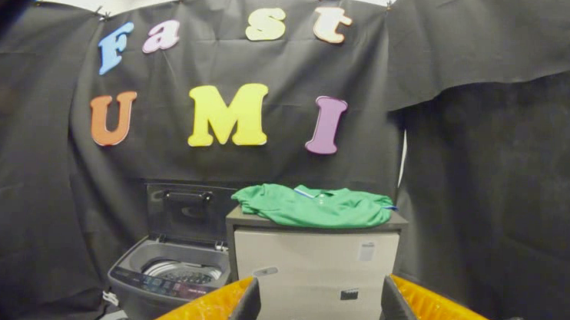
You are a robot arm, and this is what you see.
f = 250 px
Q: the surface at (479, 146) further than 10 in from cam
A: yep
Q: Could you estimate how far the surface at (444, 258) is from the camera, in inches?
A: 27.1 in
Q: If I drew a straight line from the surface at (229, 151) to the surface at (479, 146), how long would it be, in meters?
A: 0.969 m
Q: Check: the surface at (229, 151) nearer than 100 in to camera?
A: yep
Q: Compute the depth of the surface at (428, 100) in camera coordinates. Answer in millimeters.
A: 749 mm
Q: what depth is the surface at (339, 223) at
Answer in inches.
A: 18.6 in
